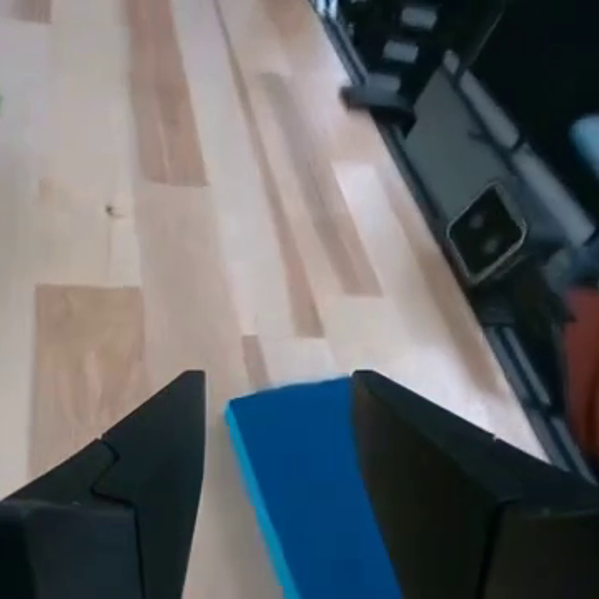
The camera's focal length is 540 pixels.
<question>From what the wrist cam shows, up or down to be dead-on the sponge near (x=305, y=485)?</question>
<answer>Down.</answer>
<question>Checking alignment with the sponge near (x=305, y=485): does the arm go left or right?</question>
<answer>Right.</answer>
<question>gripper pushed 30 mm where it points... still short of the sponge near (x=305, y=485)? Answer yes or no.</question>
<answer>Yes.</answer>
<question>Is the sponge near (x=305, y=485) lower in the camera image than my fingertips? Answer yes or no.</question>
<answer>Yes.</answer>
